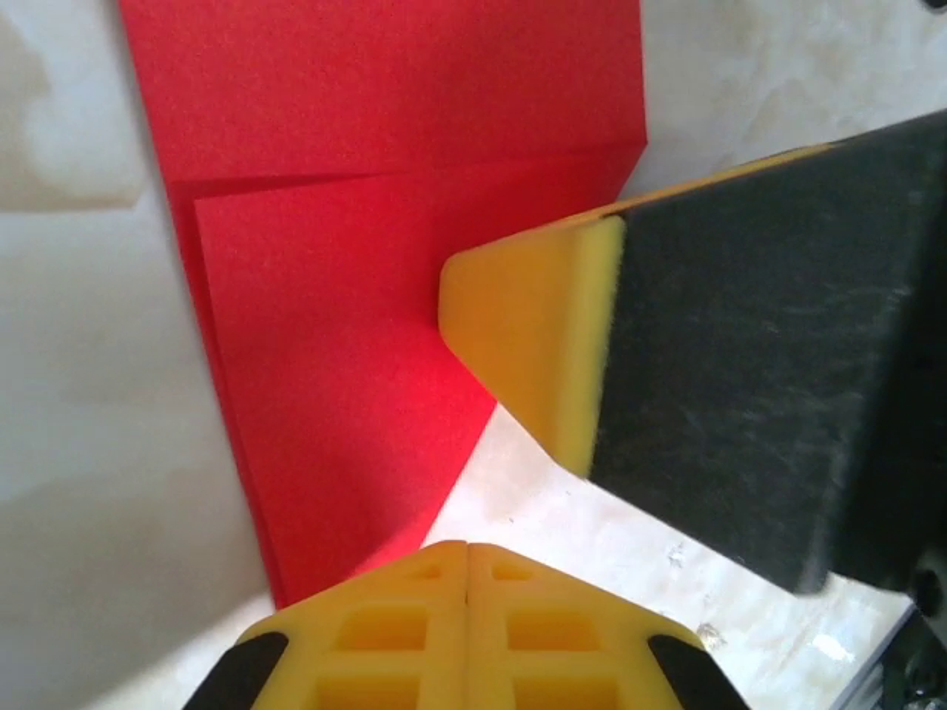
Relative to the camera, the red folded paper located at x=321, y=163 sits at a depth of 8.9 cm.
